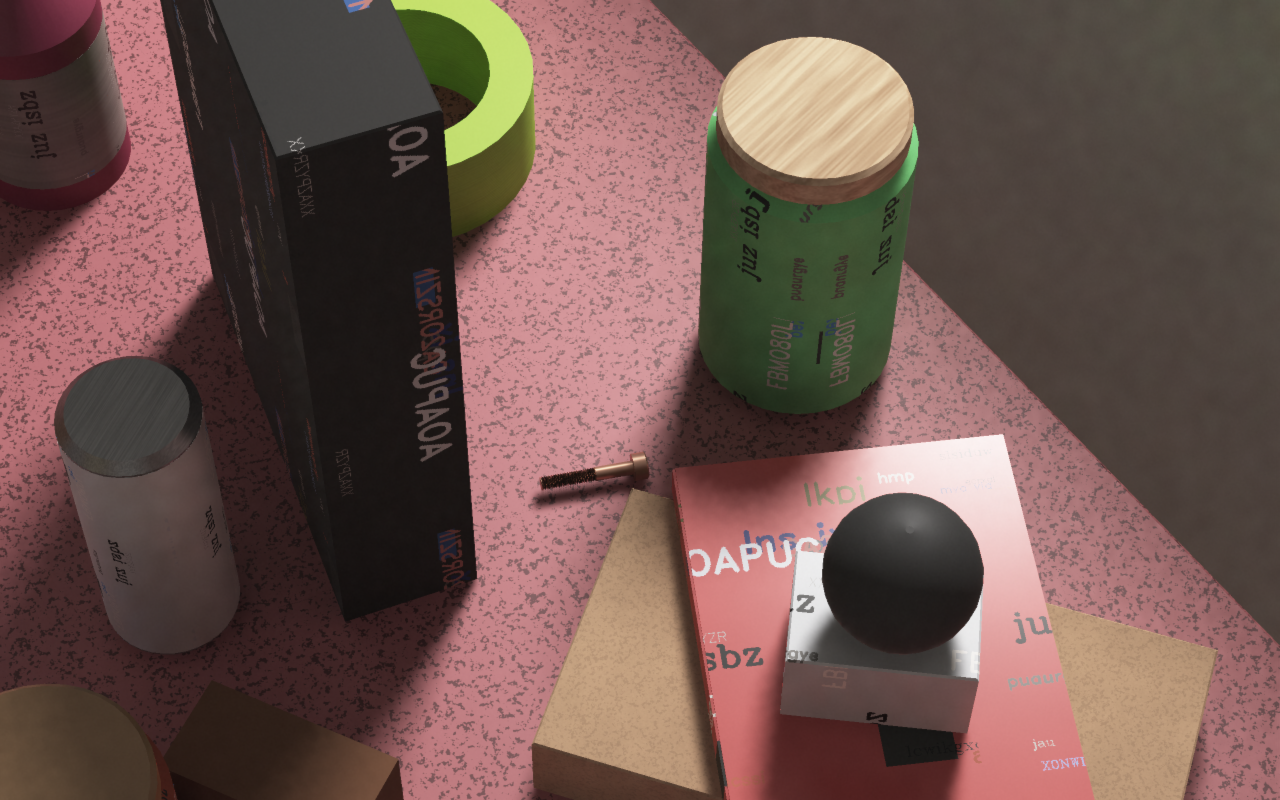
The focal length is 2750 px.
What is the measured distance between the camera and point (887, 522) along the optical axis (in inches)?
37.29

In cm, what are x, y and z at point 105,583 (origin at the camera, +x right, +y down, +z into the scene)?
(-20.4, 7.0, 104.9)

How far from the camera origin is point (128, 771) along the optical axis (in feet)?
3.048

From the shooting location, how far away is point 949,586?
37.12 inches

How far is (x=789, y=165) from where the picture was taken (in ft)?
3.387

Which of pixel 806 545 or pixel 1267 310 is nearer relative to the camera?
pixel 806 545

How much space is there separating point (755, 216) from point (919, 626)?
0.189 meters

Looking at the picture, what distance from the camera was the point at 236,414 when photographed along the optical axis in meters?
1.149

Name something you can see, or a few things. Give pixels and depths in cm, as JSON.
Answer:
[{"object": "ball", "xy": [902, 573], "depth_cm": 93.9}, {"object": "can", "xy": [149, 502], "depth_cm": 99.1}]

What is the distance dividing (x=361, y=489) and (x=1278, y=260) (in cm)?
54.2

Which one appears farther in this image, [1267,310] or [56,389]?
[1267,310]

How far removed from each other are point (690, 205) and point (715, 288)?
0.115 m

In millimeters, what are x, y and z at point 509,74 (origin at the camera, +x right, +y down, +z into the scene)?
(-57, -142, 1196)

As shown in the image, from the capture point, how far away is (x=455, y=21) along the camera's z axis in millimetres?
1214

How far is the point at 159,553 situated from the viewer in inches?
40.10

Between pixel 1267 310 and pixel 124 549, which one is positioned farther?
pixel 1267 310

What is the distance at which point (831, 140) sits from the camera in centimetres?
104.0

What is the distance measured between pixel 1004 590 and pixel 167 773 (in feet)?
1.052
